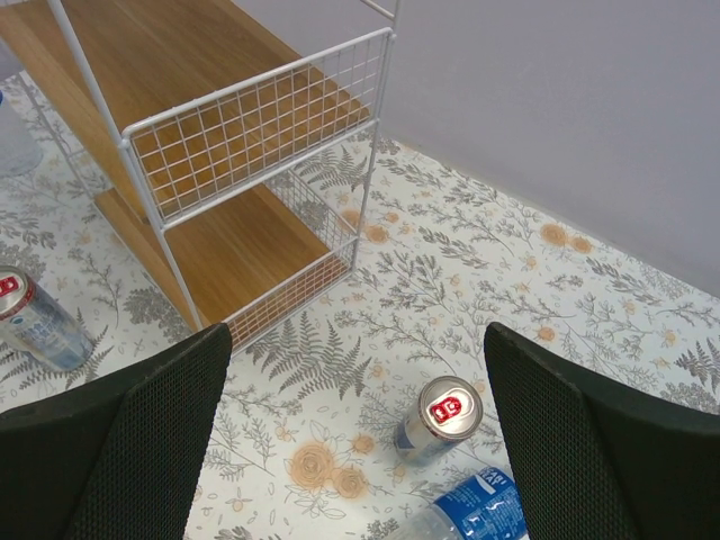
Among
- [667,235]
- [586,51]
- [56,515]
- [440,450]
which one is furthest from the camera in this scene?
[667,235]

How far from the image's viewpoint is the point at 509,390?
123 mm

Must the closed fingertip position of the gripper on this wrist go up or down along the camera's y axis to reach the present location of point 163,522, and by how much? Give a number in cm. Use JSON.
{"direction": "down", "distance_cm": 3.7}

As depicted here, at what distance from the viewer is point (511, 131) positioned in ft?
2.036

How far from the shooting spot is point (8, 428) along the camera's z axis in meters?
0.062

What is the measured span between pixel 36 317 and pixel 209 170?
0.754ft

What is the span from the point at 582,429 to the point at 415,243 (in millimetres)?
524

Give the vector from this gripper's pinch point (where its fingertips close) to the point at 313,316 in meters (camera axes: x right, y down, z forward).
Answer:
(-0.055, 0.031, 0.378)

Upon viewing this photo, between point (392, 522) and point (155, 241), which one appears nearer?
point (392, 522)

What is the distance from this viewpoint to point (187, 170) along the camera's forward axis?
0.293m

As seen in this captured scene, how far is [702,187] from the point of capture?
1.748ft

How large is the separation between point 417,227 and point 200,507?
0.418m

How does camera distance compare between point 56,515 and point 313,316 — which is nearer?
point 56,515

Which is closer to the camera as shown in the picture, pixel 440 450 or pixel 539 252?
pixel 440 450

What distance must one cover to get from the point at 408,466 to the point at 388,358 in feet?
0.385

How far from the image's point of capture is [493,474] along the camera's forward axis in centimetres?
40.3

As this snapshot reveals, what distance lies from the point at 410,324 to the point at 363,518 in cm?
21.4

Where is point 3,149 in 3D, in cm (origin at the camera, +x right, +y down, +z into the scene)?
(-45.9, -16.2, 56.2)

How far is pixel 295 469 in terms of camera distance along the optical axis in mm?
437

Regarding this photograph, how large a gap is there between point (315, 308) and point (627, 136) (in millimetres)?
438

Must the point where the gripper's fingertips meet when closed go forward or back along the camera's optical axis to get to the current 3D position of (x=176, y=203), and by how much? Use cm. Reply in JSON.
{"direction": "forward", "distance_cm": 13.0}

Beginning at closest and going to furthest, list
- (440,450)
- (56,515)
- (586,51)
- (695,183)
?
(56,515), (440,450), (586,51), (695,183)

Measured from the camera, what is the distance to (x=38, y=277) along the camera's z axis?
518mm

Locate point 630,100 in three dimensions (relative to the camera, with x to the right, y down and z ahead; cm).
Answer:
(31.5, -20.4, 51.0)

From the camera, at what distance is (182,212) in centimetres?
28.4

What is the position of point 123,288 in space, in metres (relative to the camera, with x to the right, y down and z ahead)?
(-0.282, 0.016, 0.521)

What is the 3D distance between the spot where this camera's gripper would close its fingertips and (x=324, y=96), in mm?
256
